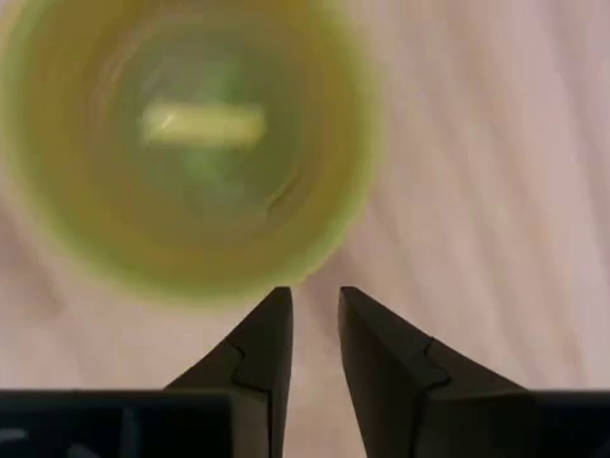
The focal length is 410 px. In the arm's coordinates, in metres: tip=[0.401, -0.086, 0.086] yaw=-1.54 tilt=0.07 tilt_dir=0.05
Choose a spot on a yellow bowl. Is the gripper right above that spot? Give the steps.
Yellow bowl: at (308, 190)
Going straight down, the gripper lands at: (304, 217)
Gap right in the image ≈ 0.001 m
Gap up in the image ≈ 0.012 m
Image right, in the arm's axes = (cos(yaw), sin(yaw)) = (cos(-1.54), sin(-1.54)) = (0.031, -1.000)
Image up, in the arm's axes = (-sin(yaw), cos(yaw)) = (1.000, 0.031)
Move = gap right · image right + gap up · image up = 0.001 · (0.031, -1.000) + 0.012 · (1.000, 0.031) = (0.012, -0.001) m
New position = tip + move = (0.401, -0.086) + (0.012, -0.001) = (0.413, -0.087) m
Length of the move = √(0.012² + (-0.001)²) = 0.012 m
Lined up (within 0.02 m)? 0.012 < 0.02, so yes
